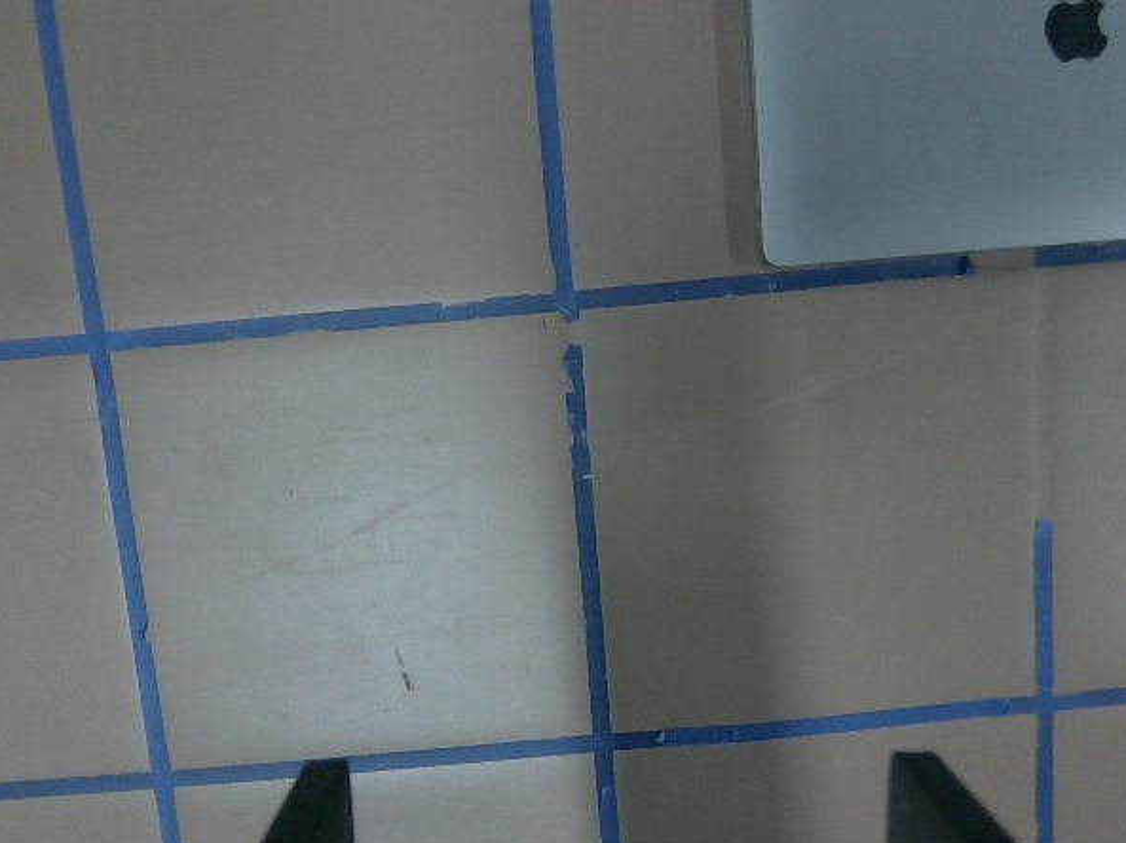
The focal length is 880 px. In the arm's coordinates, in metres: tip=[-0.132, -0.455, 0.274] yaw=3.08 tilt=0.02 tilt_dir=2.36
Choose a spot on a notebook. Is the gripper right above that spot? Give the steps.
Notebook: at (940, 133)
Where the gripper would land: (565, 496)
Gap right in the image ≈ 0.183 m
Gap up in the image ≈ 0.177 m
Image right, in the arm's axes = (cos(yaw), sin(yaw)) = (cos(3.08), sin(3.08)) = (-0.998, 0.062)
Image up, in the arm's axes = (-sin(yaw), cos(yaw)) = (-0.062, -0.998)
Move = gap right · image right + gap up · image up = 0.183 · (-0.998, 0.062) + 0.177 · (-0.062, -0.998) = (-0.194, -0.165) m
Target = tip + move = (-0.132, -0.455) + (-0.194, -0.165) = (-0.326, -0.620) m
Length of the move = √((-0.194)² + (-0.165)²) = 0.255 m
Lined up (within 0.02 m)? 0.255 ≥ 0.02, so no
